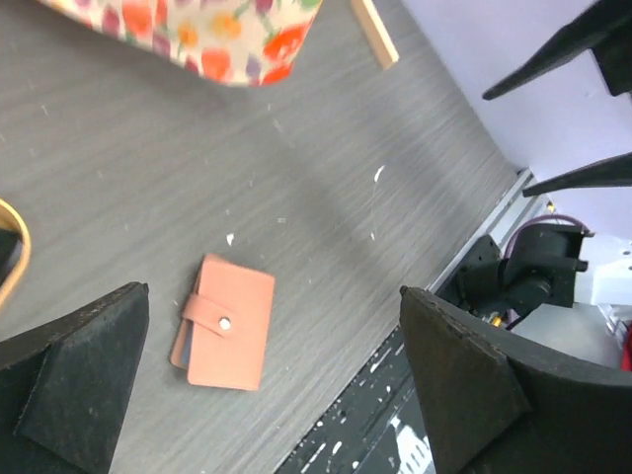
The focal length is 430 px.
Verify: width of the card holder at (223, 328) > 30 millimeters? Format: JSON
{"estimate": true}
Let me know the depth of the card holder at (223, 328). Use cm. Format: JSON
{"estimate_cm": 36.0}
